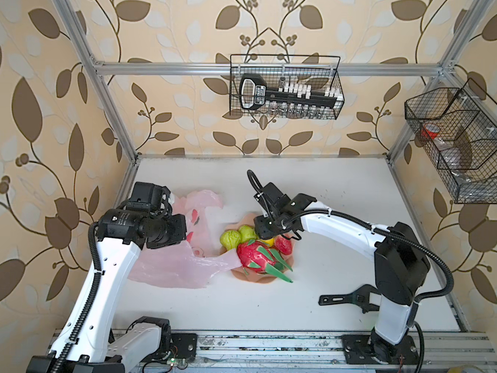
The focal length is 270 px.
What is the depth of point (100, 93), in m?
0.99
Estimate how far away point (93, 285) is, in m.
0.42
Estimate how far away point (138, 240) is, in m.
0.49
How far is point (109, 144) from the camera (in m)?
1.08
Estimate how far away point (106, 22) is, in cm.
83.9
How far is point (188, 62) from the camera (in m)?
0.93
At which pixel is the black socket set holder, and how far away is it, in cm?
(295, 100), 85.4 cm
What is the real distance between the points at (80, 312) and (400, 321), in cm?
60.2
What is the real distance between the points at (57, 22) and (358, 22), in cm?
89.3
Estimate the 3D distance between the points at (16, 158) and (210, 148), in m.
0.70
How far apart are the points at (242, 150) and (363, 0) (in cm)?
69.5
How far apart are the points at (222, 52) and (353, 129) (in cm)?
62.5
